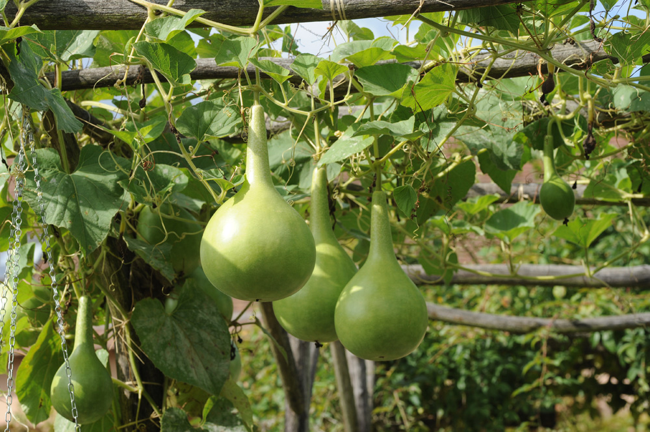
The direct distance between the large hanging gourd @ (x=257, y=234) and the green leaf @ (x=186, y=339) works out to 1.7 ft.
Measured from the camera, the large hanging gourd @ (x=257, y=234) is 3.9 ft away.
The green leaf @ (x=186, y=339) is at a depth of 5.4 ft.
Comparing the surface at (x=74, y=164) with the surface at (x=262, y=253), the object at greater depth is the surface at (x=74, y=164).
